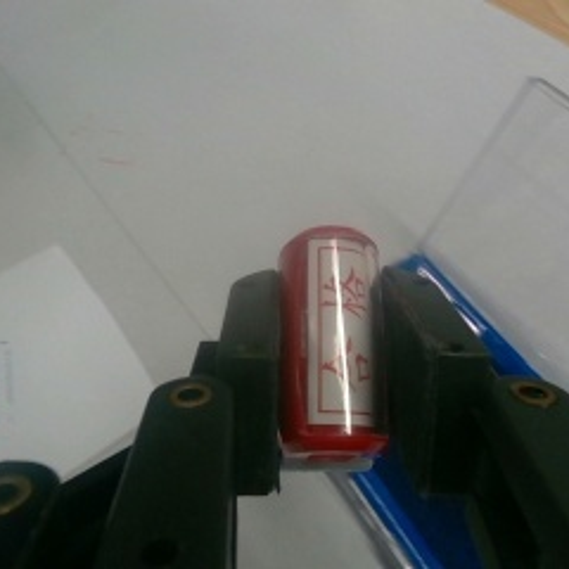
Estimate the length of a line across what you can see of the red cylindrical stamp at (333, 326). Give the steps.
Real size ≈ 4.3 cm
Edges: (333, 226), (333, 465)
Size in the image = 465 - 226 = 239 px
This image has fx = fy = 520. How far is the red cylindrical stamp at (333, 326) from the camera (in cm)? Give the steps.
Depth = focal length · real size / size in the image = 520 · 4.3 / 239 = 9.4 cm
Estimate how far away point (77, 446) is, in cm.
20.1
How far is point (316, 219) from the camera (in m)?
0.260
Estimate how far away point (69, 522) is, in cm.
6.1
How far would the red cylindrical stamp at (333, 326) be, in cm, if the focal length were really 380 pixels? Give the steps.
Depth = focal length · real size / size in the image = 380 · 4.3 / 239 = 6.8 cm
